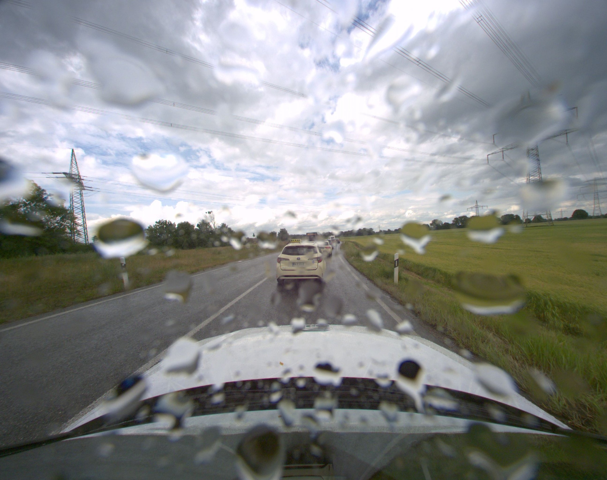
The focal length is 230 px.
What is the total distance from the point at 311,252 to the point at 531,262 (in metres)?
14.2

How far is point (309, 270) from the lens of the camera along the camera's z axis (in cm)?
723

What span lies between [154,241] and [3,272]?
68276 millimetres

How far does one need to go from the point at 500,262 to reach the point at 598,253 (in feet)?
26.8

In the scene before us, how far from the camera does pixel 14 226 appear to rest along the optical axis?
31.9m

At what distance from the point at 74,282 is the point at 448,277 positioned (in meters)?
18.1

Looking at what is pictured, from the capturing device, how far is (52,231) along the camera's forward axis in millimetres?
36066

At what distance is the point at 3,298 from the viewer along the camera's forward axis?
7.78 m

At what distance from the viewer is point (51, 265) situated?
21877 mm

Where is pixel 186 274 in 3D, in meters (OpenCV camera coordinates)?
(-5.91, 1.74, 11.08)

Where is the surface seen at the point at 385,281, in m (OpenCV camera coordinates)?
(2.58, 1.41, 7.53)

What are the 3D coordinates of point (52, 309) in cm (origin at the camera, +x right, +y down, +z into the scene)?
(-605, 167, 538)

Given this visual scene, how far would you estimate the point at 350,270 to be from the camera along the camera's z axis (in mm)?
10891

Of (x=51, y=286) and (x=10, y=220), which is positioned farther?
(x=10, y=220)

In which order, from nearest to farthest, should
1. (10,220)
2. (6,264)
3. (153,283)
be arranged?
(153,283)
(6,264)
(10,220)

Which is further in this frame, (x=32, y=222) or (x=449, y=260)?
(x=32, y=222)

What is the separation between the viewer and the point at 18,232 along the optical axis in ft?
105

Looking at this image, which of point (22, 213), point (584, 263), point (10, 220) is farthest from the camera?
point (22, 213)

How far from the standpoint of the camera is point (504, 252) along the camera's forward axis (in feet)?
64.5

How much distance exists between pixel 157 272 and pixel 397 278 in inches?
492

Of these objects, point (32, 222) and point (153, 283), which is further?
point (32, 222)

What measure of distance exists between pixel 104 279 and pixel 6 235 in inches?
1486

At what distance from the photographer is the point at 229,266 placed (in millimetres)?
13980
